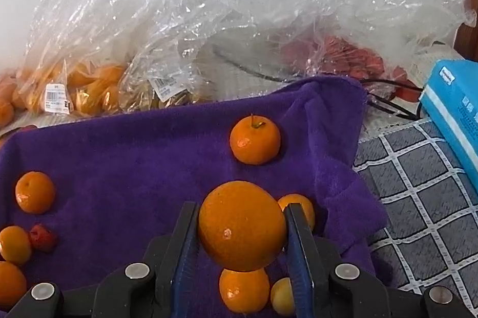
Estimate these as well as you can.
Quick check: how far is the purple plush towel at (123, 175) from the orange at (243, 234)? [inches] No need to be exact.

8in

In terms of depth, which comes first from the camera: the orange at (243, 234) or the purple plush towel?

the orange

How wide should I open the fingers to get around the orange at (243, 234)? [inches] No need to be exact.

1in

